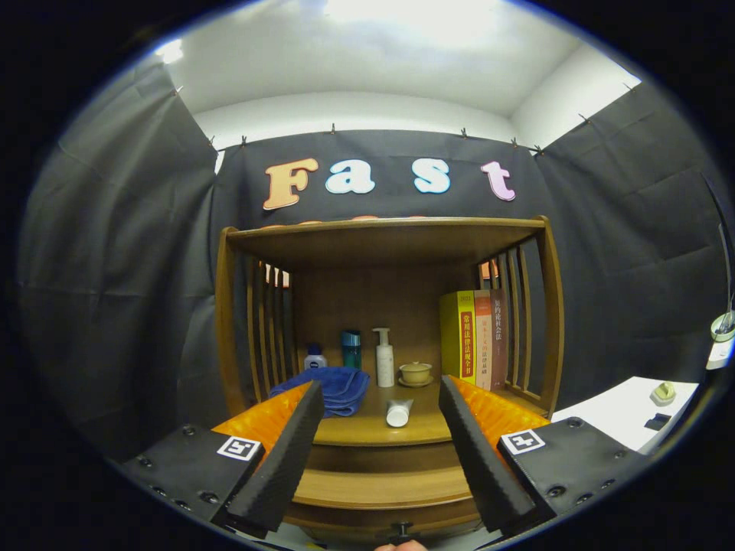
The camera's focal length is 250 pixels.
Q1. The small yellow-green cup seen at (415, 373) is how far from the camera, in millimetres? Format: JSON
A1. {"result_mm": 691}

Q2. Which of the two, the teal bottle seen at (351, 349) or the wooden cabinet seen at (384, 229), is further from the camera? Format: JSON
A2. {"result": "teal bottle"}

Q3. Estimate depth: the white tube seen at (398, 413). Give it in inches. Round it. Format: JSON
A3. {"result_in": 17}

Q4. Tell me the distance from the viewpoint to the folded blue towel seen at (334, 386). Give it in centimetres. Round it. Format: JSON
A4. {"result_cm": 57}

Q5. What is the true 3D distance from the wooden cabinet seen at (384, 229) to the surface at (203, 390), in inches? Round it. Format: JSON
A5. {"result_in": 44}

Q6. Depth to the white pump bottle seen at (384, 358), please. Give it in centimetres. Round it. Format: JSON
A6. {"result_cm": 73}

